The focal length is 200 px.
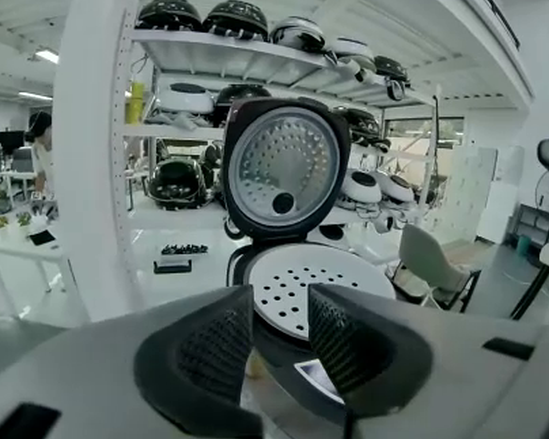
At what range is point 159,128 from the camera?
75.6cm

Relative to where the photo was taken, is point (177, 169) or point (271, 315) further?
point (177, 169)

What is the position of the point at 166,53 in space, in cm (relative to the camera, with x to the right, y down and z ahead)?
(-57.4, -84.1, 78.5)

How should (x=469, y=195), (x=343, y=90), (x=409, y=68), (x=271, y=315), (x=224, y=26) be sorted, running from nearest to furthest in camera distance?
(x=271, y=315), (x=224, y=26), (x=343, y=90), (x=409, y=68), (x=469, y=195)

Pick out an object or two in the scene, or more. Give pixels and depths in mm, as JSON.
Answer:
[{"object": "steamer tray", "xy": [281, 287], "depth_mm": 319}]

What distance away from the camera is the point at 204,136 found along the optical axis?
826mm

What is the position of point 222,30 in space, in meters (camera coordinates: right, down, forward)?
(-0.229, -0.790, 0.637)

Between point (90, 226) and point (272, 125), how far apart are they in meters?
0.92

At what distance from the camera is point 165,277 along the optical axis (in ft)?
3.01

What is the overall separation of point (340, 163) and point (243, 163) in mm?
212

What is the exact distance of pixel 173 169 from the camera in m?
1.05

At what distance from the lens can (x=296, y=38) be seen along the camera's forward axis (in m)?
0.75

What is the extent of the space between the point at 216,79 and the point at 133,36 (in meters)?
0.74

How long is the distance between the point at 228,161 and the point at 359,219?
3.731ft

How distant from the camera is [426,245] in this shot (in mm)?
928

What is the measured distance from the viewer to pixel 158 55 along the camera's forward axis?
0.79 metres

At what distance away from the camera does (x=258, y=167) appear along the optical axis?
361 mm

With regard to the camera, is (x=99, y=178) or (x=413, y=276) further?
(x=413, y=276)
